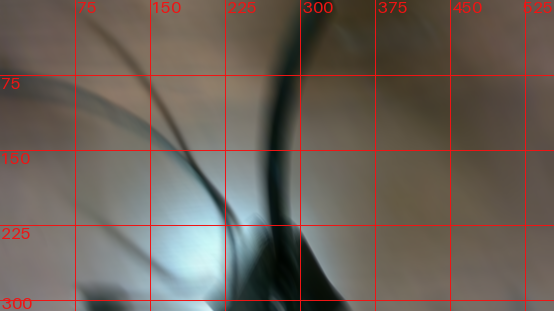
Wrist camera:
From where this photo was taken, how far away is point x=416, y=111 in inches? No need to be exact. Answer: 9
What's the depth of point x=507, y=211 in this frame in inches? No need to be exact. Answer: 9
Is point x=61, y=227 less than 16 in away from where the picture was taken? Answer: Yes.
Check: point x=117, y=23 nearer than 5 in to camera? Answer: No.
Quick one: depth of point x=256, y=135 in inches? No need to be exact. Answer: 9
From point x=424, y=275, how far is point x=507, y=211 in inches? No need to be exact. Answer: 3
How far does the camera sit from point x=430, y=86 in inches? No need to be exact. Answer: 9
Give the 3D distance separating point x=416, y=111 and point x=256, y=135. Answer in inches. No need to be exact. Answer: 5
